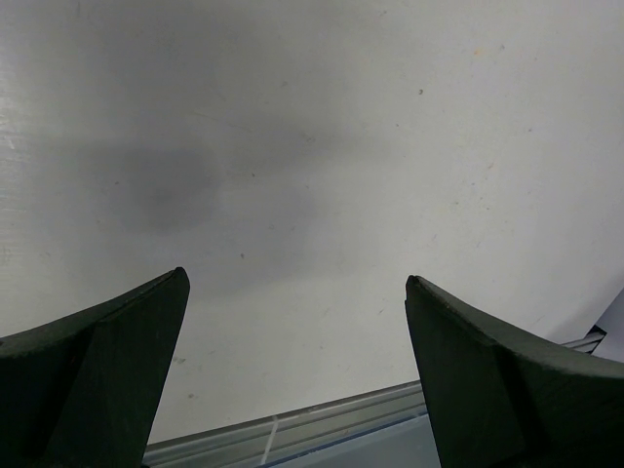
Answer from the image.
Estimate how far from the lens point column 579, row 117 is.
31.2 centimeters
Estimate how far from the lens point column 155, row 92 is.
15.9 centimeters
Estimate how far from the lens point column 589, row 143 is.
34.1 centimeters
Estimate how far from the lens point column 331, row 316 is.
29.5 centimeters
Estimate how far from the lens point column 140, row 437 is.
11.1 centimeters
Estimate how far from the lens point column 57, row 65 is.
13.9 centimeters
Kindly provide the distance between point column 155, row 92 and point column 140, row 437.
13.0 centimeters
